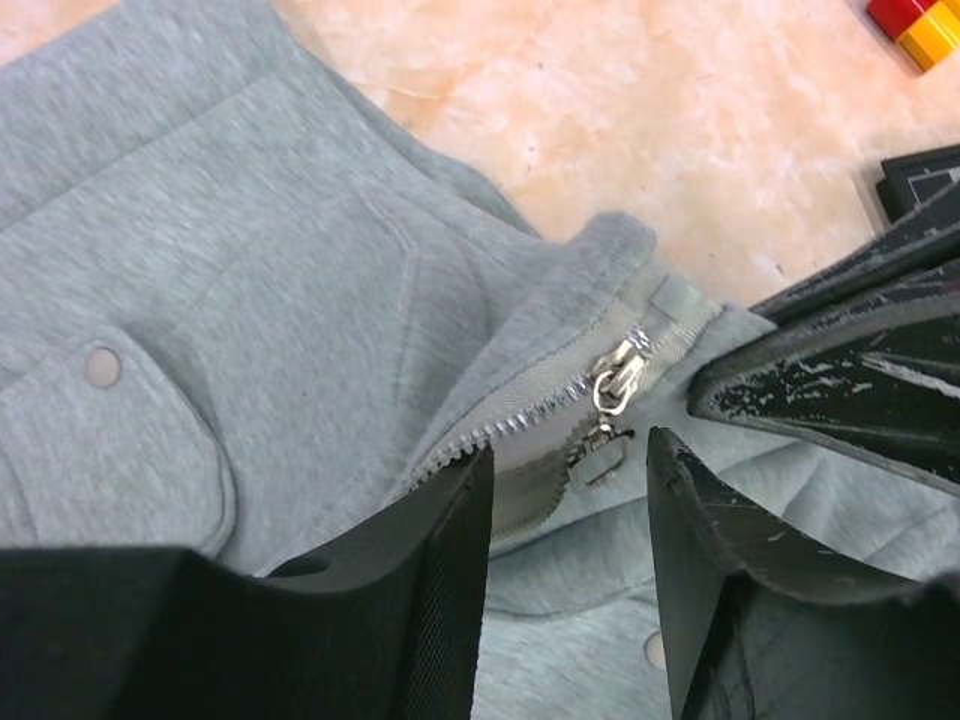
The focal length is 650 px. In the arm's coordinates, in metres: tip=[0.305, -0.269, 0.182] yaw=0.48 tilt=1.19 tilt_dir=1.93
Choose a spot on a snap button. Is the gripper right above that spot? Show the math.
Snap button: pixel (102, 359)
Where the gripper would land: (574, 444)
Error right in the image ~ -0.148 m
Error up in the image ~ 0.048 m
Image right, in the arm's axes = (cos(yaw), sin(yaw)) = (cos(0.48), sin(0.48)) = (0.887, 0.462)
Image up, in the arm's axes = (-sin(yaw), cos(yaw)) = (-0.462, 0.887)
Move = error right * image right + error up * image up = -0.148 * (0.887, 0.462) + 0.048 * (-0.462, 0.887) = (-0.153, -0.026) m
Target = tip + move = (0.305, -0.269) + (-0.153, -0.026) = (0.152, -0.295) m
Length of the move = sqrt((-0.153)**2 + (-0.026)**2) = 0.155 m
Lined up (within 0.02 m)? 0.155 >= 0.02, so no
